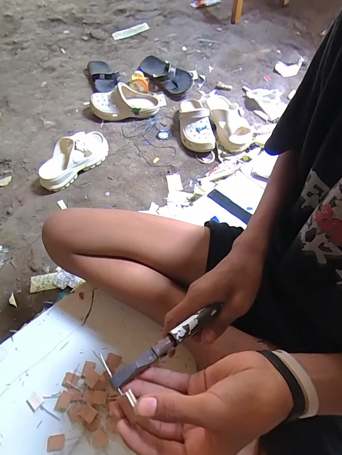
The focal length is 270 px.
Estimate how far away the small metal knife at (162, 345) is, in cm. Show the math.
Edges: (111, 384), (221, 304)
True size across the view ≈ 14.3 cm
Size in pixels = √((221 - 111)² + (384 - 304)²) = 136 px
Distance = focal length · true size / size in pixels = 270 · 14.3 / 136 = 28.4 cm
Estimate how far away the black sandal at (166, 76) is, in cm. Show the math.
Edges: (140, 63), (190, 88)
True size across the view ≈ 21.9 cm
Size in pixels = √((190 - 140)² + (88 - 63)²) = 56 px
Distance = focal length · true size / size in pixels = 270 · 21.9 / 56 = 105.6 cm
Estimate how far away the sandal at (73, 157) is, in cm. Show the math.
Edges: (39, 181), (104, 136)
True size across the view ≈ 24.2 cm
Size in pixels = √((104 - 39)² + (181 - 136)²) = 79 px
Distance = focal length · true size / size in pixels = 270 · 24.2 / 79 = 82.7 cm
